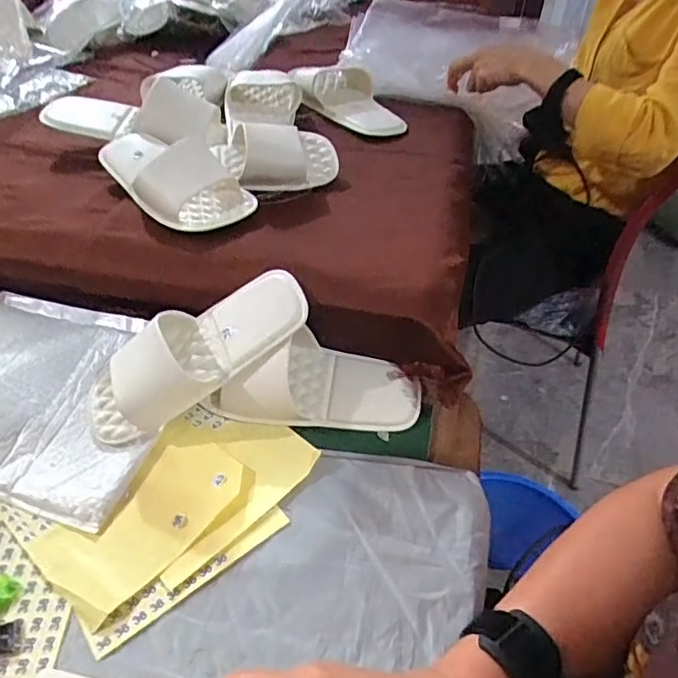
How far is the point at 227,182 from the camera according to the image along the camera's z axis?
633mm

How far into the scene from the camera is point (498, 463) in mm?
1314

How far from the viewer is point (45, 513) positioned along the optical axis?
468 mm

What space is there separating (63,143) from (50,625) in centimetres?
60.4

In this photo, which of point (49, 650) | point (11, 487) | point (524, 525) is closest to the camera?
point (49, 650)

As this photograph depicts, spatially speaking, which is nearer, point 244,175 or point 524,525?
point 244,175

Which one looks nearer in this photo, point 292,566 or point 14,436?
point 292,566

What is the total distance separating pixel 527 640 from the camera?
0.996 ft

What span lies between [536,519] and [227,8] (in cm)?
109.0

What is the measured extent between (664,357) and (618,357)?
0.140 metres

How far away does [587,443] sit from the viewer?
1.356m

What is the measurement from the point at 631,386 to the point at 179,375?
55.38 inches

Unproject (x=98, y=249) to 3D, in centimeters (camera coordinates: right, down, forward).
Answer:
(-26.1, -9.7, 58.9)

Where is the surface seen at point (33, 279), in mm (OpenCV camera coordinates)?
(-341, -67, 605)

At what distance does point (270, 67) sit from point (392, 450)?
2.163 feet

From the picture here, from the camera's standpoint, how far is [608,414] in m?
1.427

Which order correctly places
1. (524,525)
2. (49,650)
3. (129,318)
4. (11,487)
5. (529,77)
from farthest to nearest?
1. (524,525)
2. (529,77)
3. (129,318)
4. (11,487)
5. (49,650)

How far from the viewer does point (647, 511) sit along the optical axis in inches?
14.44

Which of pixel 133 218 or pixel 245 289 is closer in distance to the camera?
pixel 245 289

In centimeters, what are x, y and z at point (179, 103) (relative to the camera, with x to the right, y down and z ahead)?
(-21.9, -32.3, 74.5)

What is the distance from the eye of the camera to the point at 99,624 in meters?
0.405

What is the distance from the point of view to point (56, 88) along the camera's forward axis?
0.896 m

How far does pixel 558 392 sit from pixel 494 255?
609mm
